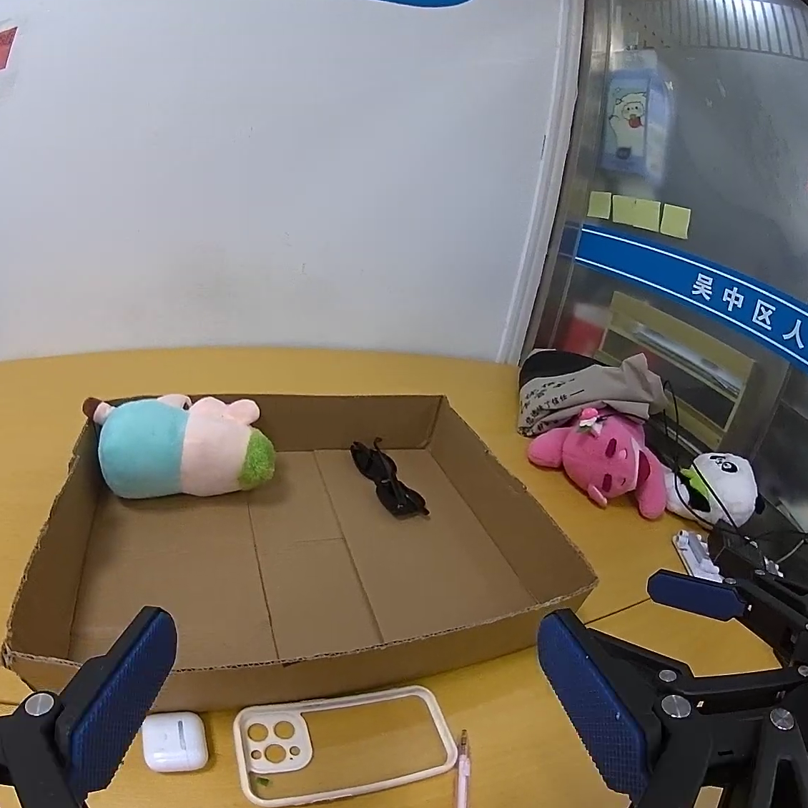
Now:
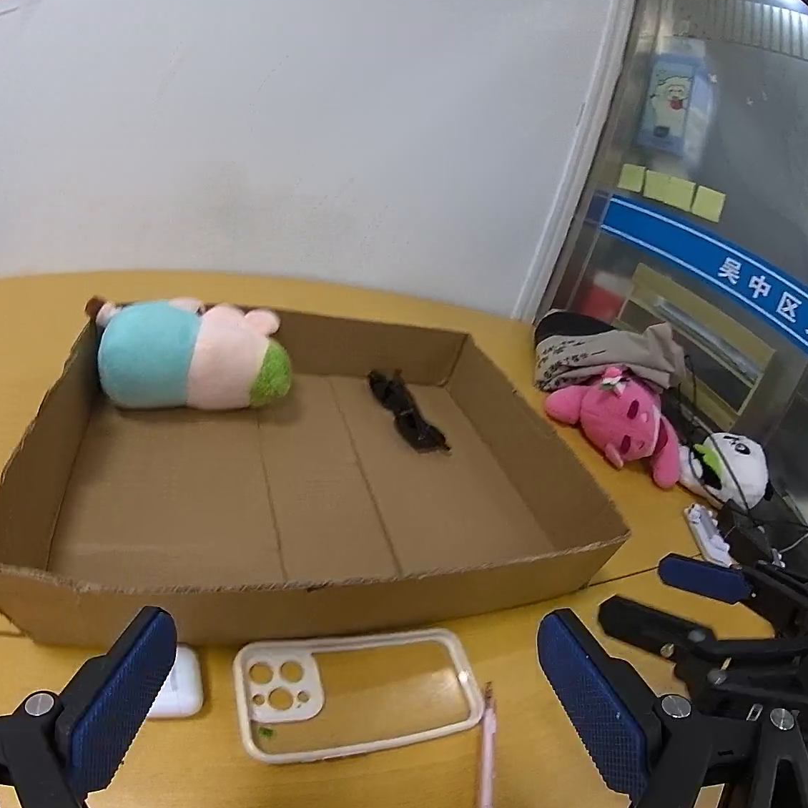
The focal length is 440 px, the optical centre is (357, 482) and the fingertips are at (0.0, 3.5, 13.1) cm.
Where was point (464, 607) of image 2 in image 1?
[440, 664]
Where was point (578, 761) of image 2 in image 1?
[552, 797]
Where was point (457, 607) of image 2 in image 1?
[434, 665]
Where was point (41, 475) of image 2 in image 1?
[58, 568]
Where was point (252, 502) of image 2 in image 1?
[245, 581]
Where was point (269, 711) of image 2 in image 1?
[265, 764]
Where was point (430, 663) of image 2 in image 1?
[408, 716]
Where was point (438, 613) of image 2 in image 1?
[416, 671]
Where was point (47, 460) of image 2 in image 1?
[62, 555]
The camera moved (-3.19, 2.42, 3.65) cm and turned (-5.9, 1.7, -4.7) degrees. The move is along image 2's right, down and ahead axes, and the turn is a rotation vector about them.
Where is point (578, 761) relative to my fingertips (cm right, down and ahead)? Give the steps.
Same point in image 1: (552, 797)
Lens distortion: too large to triangulate
Depth ≈ 22.9 cm
Right of the camera ≈ 15.2 cm
Down from the camera ≈ 19.2 cm
From the fingertips = (right, down, depth) - fingertips = (15.2, 19.2, 22.9) - (0.0, 3.5, 13.1) = (15.2, 15.7, 9.8) cm
Between the fingers? no
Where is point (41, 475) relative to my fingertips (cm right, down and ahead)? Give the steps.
Same point in image 1: (58, 568)
Lens distortion: too large to triangulate
Depth ≈ 24.7 cm
Right of the camera ≈ -21.8 cm
Down from the camera ≈ -0.4 cm
From the fingertips = (right, down, depth) - fingertips = (-21.8, -0.4, 24.7) - (0.0, 3.5, 13.1) = (-21.8, -3.9, 11.6) cm
Between the fingers? no
